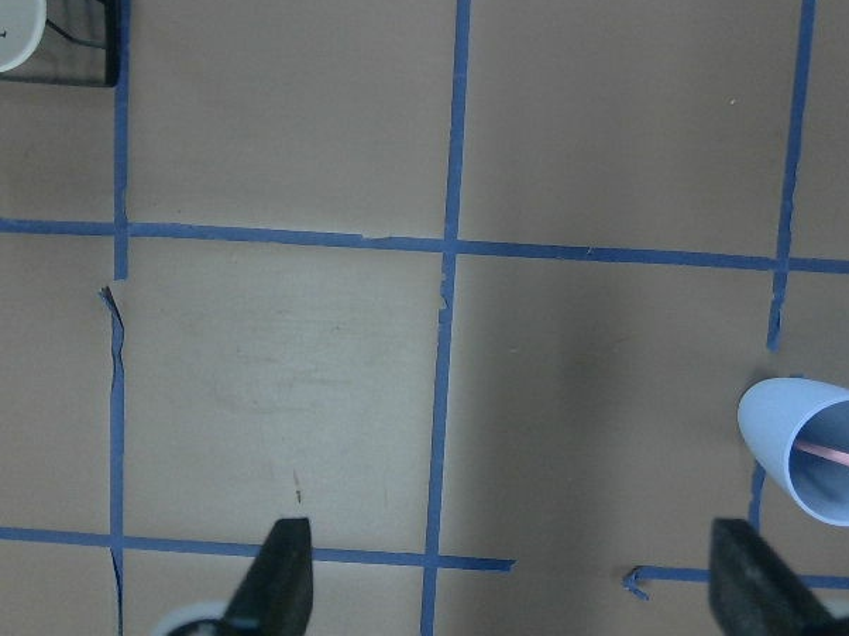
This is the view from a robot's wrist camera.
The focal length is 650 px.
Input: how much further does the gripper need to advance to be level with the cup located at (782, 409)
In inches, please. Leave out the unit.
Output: 9.9
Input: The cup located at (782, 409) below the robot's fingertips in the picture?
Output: no
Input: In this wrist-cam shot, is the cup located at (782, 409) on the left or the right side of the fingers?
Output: right
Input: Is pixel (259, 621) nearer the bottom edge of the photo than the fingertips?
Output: yes
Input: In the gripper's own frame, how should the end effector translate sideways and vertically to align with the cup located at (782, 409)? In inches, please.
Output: 7.6 right and 1.6 down
